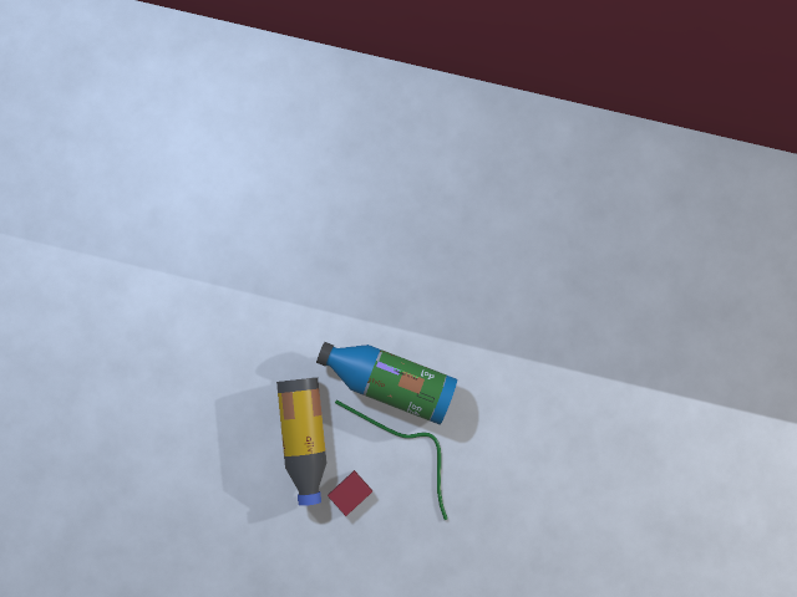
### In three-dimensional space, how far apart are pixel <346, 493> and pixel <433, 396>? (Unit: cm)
about 17.6 centimeters

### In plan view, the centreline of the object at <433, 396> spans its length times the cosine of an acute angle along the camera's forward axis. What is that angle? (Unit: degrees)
about 69°

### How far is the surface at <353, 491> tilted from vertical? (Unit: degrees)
about 90°

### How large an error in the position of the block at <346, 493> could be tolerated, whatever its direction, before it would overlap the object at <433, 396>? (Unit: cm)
about 9.9 centimeters

